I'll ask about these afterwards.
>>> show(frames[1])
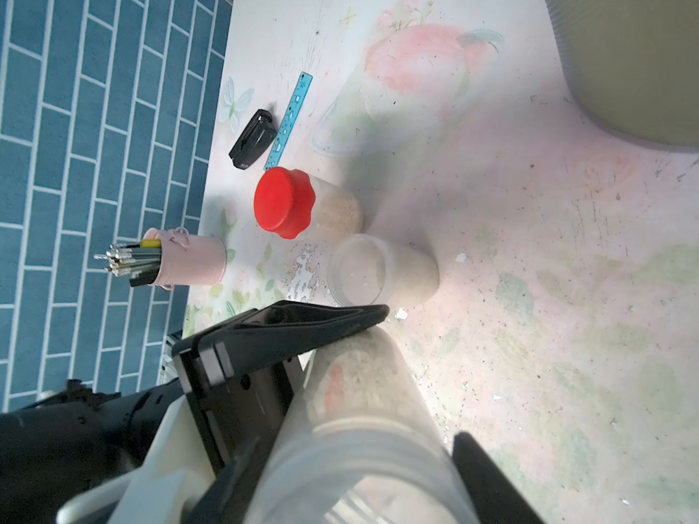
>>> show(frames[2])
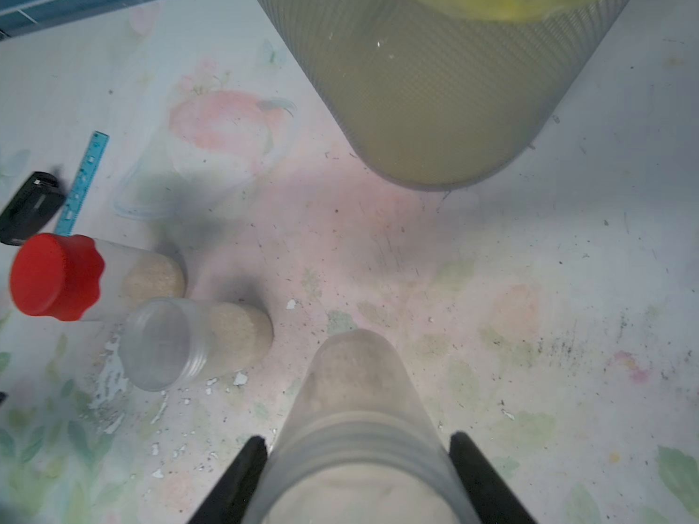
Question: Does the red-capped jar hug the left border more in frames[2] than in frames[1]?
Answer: yes

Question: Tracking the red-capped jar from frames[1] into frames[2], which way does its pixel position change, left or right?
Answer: left

